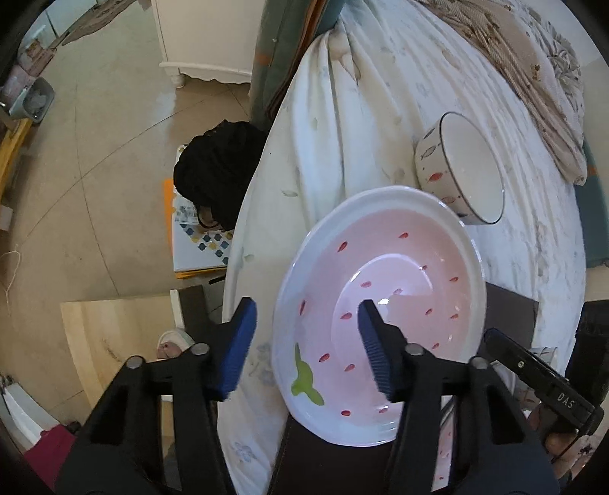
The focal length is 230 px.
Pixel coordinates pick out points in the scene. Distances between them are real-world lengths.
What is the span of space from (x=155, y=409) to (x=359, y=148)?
0.21 metres

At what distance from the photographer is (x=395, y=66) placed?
20.4 centimetres

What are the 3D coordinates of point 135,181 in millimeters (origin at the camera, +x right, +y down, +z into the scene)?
(-494, -184, 529)

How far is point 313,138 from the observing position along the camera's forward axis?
0.17 m

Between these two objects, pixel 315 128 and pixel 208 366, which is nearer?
pixel 208 366

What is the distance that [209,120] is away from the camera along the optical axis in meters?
0.60

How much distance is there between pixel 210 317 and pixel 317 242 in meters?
0.51

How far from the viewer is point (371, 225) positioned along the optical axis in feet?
0.52

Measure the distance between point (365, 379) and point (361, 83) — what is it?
263 millimetres

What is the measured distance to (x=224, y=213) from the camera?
0.37 meters

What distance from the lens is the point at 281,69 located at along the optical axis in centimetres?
23.9

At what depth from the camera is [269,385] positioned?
0.484 feet

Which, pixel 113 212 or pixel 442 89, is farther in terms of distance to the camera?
pixel 113 212

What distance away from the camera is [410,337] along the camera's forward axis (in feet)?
0.57

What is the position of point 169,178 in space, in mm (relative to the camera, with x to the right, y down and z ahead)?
(-359, -173, 524)

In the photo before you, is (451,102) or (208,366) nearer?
(208,366)

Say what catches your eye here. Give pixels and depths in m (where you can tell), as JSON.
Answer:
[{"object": "bed sheet", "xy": [361, 133], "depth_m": 0.181}, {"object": "floor", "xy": [95, 171]}, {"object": "pink strawberry plate", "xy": [406, 317], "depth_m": 0.173}]

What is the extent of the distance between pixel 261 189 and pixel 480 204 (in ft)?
0.65
